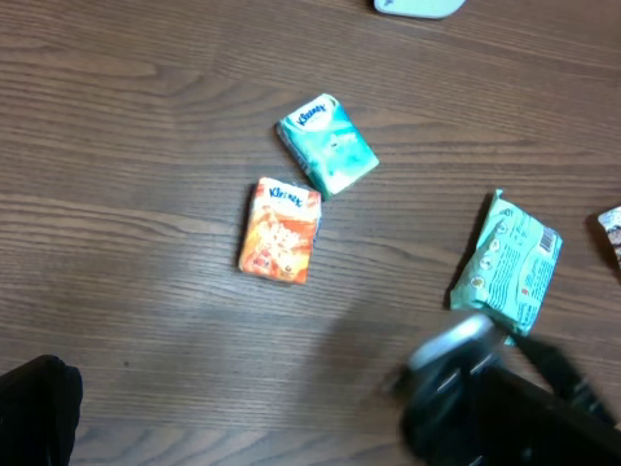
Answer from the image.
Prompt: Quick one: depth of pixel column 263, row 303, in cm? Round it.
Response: 34 centimetres.

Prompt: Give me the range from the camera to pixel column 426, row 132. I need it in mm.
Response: 404 millimetres.

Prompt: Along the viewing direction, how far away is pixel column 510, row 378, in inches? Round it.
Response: 3 inches.

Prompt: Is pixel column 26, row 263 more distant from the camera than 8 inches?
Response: Yes.

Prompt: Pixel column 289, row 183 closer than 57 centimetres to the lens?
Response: Yes.

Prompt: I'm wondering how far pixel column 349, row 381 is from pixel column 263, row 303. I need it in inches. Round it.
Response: 4 inches.

